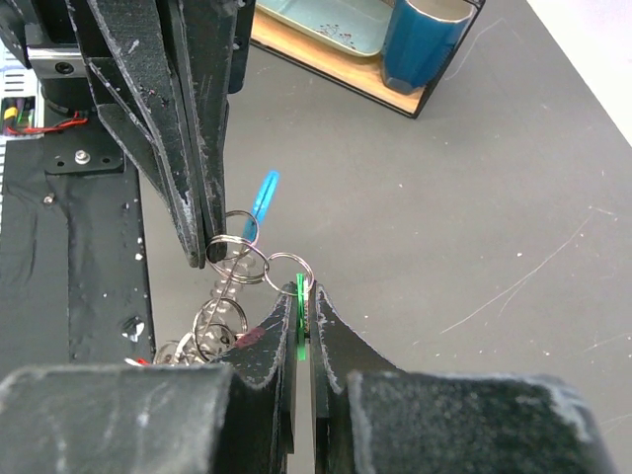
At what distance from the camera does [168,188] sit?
0.443 ft

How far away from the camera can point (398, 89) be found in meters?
0.504

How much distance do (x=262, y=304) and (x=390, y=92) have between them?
33.0 cm

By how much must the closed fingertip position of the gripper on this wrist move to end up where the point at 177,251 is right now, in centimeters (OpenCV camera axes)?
(-12.8, -1.0, 21.7)

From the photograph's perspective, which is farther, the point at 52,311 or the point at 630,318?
the point at 630,318

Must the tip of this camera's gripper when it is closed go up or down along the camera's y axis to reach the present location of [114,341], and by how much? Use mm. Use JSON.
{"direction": "down", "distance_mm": 63}

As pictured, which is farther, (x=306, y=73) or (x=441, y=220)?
(x=306, y=73)

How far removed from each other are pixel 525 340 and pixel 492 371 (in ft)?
0.191

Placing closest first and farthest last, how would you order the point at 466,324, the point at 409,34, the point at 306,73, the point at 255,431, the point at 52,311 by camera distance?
the point at 255,431 < the point at 52,311 < the point at 466,324 < the point at 409,34 < the point at 306,73

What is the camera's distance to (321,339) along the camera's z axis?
9.3 centimetres

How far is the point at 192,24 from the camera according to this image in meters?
0.107

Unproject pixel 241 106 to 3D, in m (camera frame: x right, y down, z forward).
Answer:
(-0.089, -0.160, 0.462)

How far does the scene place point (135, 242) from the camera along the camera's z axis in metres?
0.360

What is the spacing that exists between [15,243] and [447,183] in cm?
45.5

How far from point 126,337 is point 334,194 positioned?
249 mm

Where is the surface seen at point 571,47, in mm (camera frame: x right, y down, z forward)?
(455, -342, 681)

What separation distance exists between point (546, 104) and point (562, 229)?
233 mm

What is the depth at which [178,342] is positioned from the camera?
32.6cm

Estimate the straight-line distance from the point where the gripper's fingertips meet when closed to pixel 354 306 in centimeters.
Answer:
23.8

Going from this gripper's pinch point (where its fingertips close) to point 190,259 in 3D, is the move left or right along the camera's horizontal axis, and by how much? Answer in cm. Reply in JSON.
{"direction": "left", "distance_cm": 3.8}

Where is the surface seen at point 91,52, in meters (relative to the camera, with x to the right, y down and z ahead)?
(-0.076, -0.064, 0.130)

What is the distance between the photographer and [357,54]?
49.1 cm

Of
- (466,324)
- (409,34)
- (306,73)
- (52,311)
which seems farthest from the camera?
(306,73)

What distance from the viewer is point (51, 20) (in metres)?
0.299

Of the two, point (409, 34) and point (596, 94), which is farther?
point (596, 94)

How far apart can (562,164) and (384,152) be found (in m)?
0.272

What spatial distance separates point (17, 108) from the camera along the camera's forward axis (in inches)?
15.54
